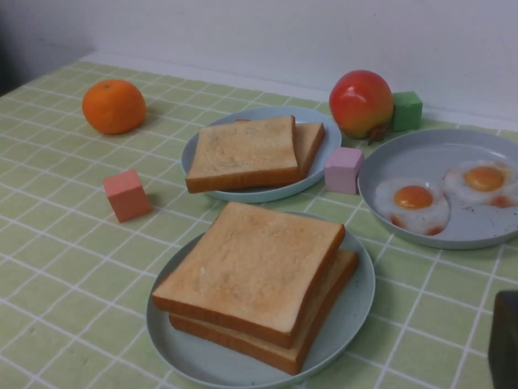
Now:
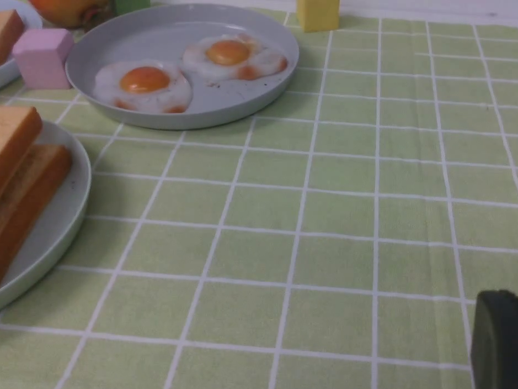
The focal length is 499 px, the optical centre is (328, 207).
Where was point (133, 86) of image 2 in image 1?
[404, 202]
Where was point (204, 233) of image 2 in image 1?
[453, 351]
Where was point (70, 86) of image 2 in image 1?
[357, 193]
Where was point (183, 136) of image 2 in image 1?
[440, 254]
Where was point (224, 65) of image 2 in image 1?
[479, 190]
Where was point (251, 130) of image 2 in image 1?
[499, 259]
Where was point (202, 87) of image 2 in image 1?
[459, 209]
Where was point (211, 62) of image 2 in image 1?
[468, 186]
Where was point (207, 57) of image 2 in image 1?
[465, 181]
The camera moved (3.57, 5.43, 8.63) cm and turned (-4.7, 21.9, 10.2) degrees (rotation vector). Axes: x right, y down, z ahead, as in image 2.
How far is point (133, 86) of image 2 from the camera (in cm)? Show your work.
Match in image 1: (404, 202)
Lens distortion: small
Without the rotation = (404, 202) rotated by (4.7, -21.9, -10.2) degrees = (205, 164)
Shift in y = 164 - 86 = 78 px
Pixels from centre = 164 - 207 = -43 px
Depth = (focal length * move down - pixels from centre * move ahead) / shift = (499 * 5.43 - (-43) * 8.63) / 78 = (2709.57 - (-371.09)) / 78 = 3080.66 / 78 = 39.5 cm
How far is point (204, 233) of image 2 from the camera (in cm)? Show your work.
Match in image 1: (453, 351)
Lens distortion: small
Without the rotation = (453, 351) rotated by (4.7, -21.9, -10.2) degrees = (279, 297)
Shift in x = 279 - 204 = 75 px
Pixels from centre = 279 - 328 = -49 px
Depth = (focal length * move right - pixels from centre * move ahead) / shift = (499 * 3.57 - (-49) * 8.63) / 75 = (1781.43 - (-422.87)) / 75 = 2204.3 / 75 = 29.4 cm
